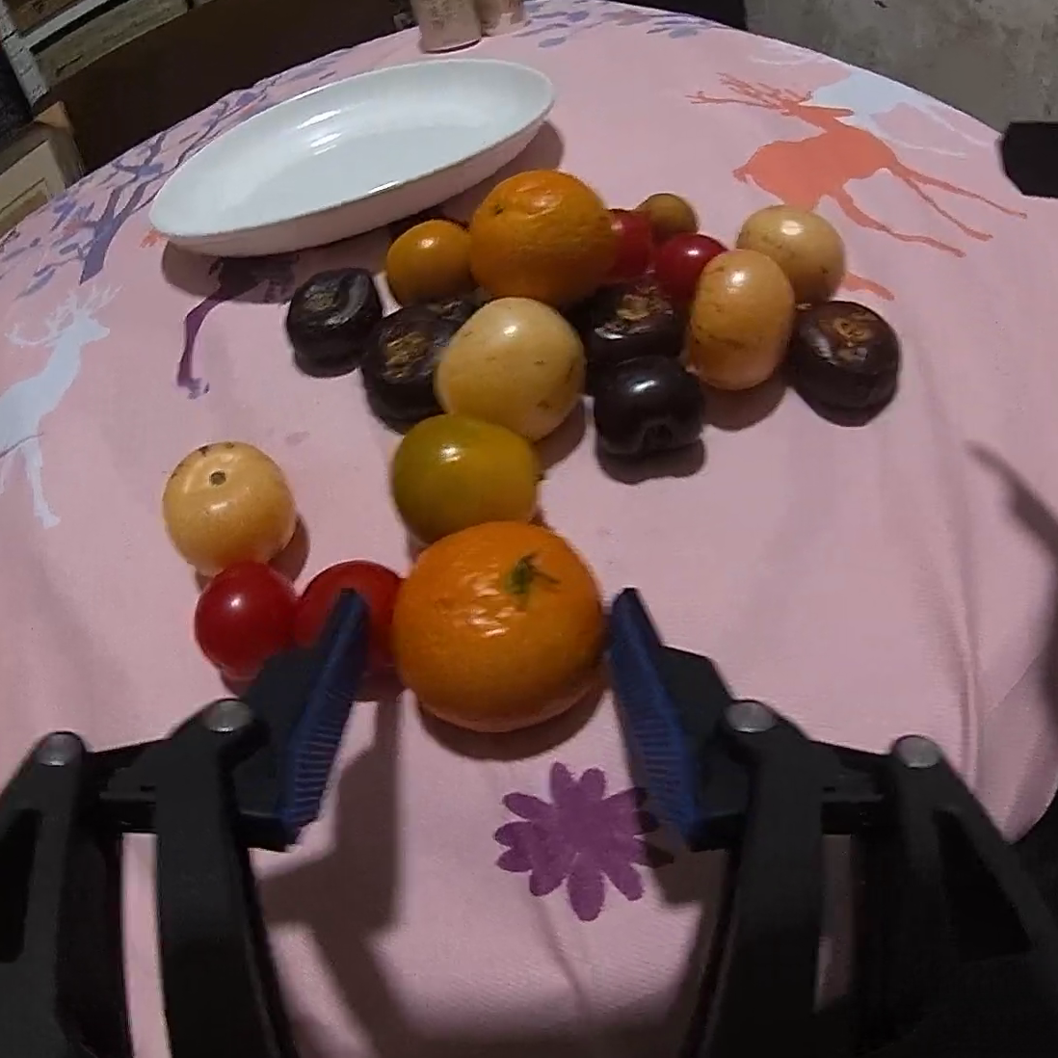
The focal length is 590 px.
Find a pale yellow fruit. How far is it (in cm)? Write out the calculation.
Position in the image: (514, 368)
Opposite edges: (449, 342), (582, 387)
Size in pixels = √((582 - 449)² + (387 - 342)²) = 140 px
Real size ≈ 3.9 cm
Depth = focal length · real size / size in pixels = 590 · 3.9 / 140 = 16.4 cm
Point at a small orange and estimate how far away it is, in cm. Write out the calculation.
Position in the image: (497, 612)
Opposite edges: (394, 651), (601, 602)
Size in pixels = √((601 - 394)² + (651 - 602)²) = 213 px
Real size ≈ 4.2 cm
Depth = focal length · real size / size in pixels = 590 · 4.2 / 213 = 11.6 cm
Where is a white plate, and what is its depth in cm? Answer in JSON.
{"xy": [369, 150], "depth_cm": 34.7}
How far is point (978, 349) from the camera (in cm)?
16.4
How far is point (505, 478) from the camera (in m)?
0.14
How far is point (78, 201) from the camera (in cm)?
49.0
